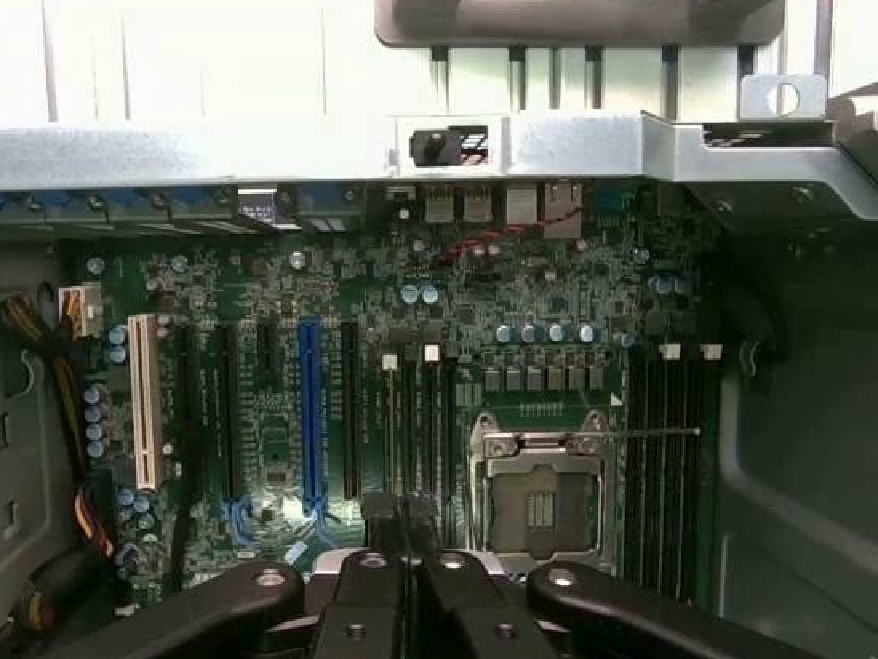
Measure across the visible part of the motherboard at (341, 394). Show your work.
True span ≈ 31.3 cm
Endpoints: (84, 397), (704, 390)
Apparent span = sqrt((704 - 84)^2 + (397 - 390)^2) = 620 px
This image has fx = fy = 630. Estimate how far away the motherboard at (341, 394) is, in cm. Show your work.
Depth = focal length * true span / apparent span = 630 * 31.3 / 620 = 31.8 cm
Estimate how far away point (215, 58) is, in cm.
32.4
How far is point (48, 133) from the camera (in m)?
0.16
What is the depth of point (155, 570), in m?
0.33
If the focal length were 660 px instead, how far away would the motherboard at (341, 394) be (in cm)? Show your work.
Depth = focal length * true span / apparent span = 660 * 31.3 / 620 = 33.3 cm
